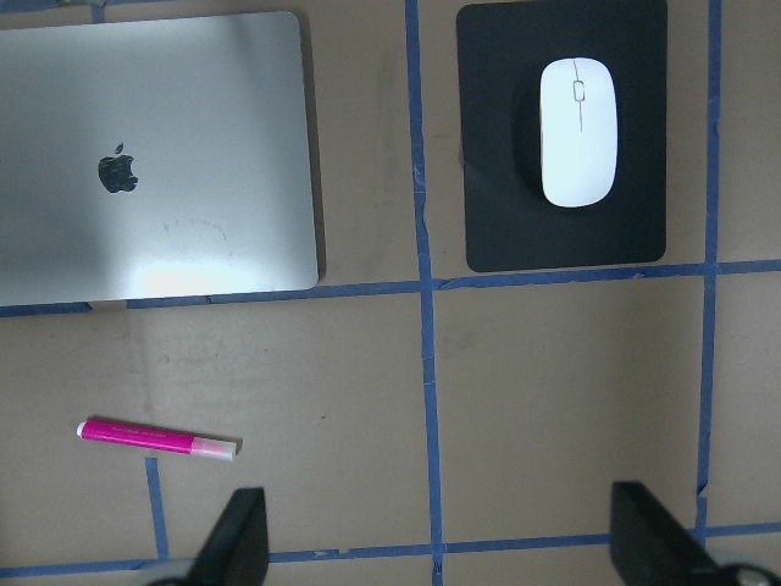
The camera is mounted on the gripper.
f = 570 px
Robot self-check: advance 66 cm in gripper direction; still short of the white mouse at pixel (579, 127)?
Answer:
no
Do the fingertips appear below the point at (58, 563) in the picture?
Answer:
no
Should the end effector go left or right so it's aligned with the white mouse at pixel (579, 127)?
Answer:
right
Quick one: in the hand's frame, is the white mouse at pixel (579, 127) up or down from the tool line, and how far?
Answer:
up 15.5 cm
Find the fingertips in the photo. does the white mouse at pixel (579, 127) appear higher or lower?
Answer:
higher
